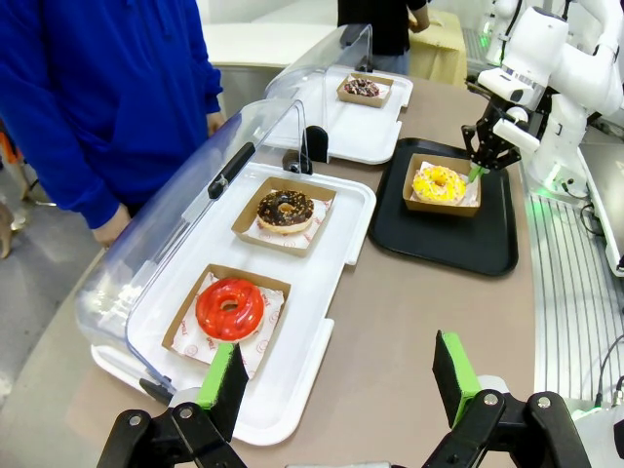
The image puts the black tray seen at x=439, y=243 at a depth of 57 centimeters.
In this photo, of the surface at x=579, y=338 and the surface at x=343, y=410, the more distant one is the surface at x=579, y=338.
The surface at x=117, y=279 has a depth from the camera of 31 centimeters.
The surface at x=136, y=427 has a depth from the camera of 8 centimeters.
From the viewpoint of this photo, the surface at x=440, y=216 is 61 centimeters away.
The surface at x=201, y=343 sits 44 centimeters from the camera.
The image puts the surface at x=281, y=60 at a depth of 113 centimeters.
